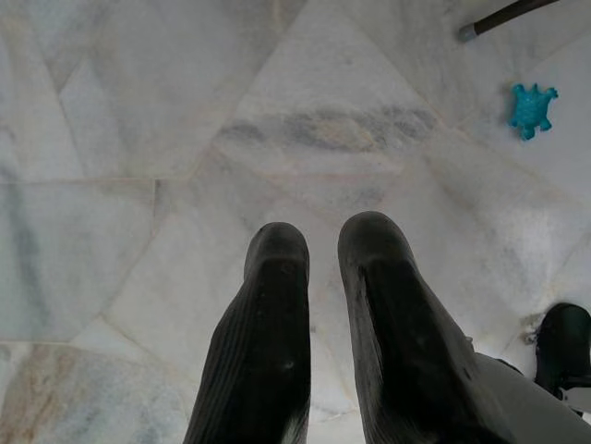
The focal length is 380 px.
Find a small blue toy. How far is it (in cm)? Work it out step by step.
Pixel: (530, 111)
Edge pixels: (530, 138), (536, 84)
Size in pixels = sqrt((536 - 530)^2 + (138 - 84)^2) = 54 px
Physical size: about 8.8 cm
Distance from the camera = focal length * physical size / size in pixels = 380 * 8.8 / 54 = 61.9 cm
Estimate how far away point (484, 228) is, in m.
0.629
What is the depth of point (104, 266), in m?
0.706
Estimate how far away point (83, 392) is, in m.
0.698
